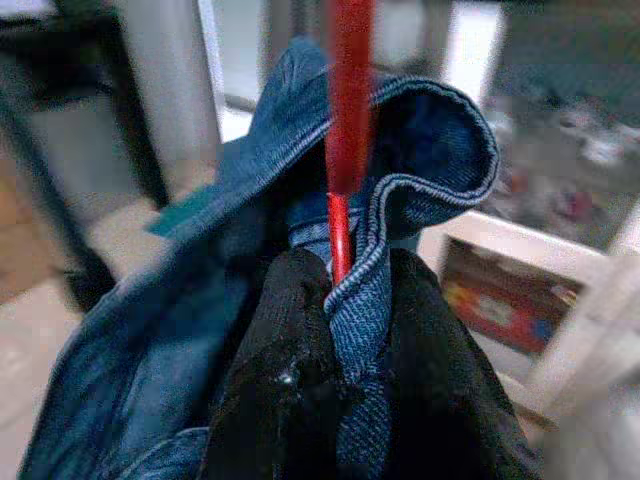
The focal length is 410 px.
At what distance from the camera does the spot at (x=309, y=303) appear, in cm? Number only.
6.8

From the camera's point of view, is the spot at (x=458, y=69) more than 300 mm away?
yes

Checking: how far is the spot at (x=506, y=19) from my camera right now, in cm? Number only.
50.6

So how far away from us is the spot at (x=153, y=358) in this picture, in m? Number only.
0.111

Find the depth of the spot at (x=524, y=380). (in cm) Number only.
81.6

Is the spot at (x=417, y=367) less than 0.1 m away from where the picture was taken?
yes

